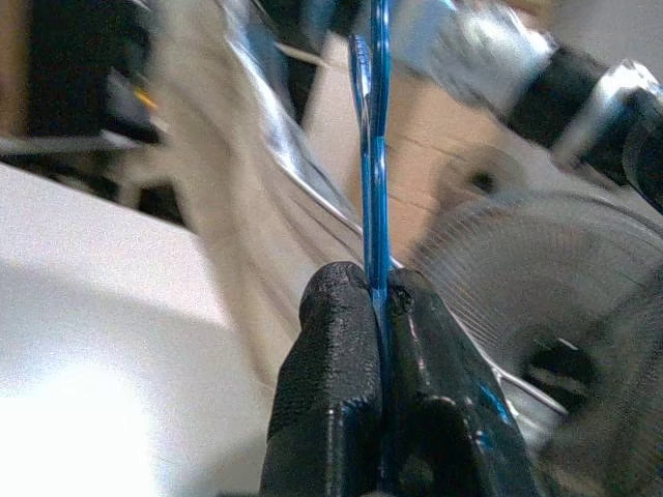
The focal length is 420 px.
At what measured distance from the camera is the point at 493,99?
274 millimetres

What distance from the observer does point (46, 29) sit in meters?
0.83

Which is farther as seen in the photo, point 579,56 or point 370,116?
point 579,56

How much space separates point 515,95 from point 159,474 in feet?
1.11

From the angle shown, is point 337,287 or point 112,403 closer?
point 337,287

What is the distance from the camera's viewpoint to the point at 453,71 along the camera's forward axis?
0.913 feet

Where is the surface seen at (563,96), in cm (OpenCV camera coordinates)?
(14.0, -9.5, 25.6)

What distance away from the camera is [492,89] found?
27.2 cm

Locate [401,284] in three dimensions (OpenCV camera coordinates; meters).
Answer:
(0.013, 0.006, 0.080)

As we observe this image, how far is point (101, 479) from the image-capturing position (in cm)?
26.6

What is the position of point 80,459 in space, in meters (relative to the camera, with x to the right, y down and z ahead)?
(-0.163, 0.133, 0.272)

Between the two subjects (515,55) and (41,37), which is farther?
(41,37)

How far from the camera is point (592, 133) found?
0.25 metres

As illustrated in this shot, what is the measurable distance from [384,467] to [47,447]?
298 mm

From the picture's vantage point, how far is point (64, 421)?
29.2 centimetres

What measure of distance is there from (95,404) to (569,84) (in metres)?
0.39

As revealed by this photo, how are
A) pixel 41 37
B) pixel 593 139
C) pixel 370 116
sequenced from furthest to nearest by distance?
pixel 41 37 > pixel 593 139 > pixel 370 116

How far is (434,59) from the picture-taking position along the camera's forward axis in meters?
0.28

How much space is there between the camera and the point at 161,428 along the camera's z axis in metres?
0.31

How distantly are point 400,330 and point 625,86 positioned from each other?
0.26m

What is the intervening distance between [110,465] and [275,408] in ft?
0.91

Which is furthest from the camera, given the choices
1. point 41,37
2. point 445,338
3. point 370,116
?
point 41,37
